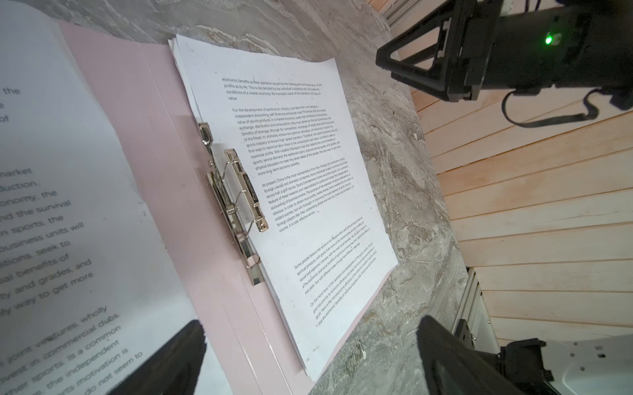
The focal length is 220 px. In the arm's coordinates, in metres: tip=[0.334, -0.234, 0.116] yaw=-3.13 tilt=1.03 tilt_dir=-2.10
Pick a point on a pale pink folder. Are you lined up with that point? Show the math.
Pale pink folder: pixel (130, 73)
Going straight down, the gripper lands at: (219, 315)
Error right in the picture ≈ -0.087 m
Error up in the picture ≈ 0.155 m
Picture right, in the arm's axes = (cos(yaw), sin(yaw)) = (cos(-3.13), sin(-3.13)) = (-1.000, -0.012)
Picture up, in the arm's axes = (-sin(yaw), cos(yaw)) = (0.012, -1.000)
Move = error right × picture right + error up × picture up = -0.087 × (-1.000, -0.012) + 0.155 × (0.012, -1.000) = (0.089, -0.154) m
New position = tip + move = (0.334, -0.234) + (0.089, -0.154) = (0.423, -0.388) m
Length of the move = √(0.089² + (-0.154)²) = 0.178 m
Lined up (within 0.02 m)? 0.178 ≥ 0.02, so no
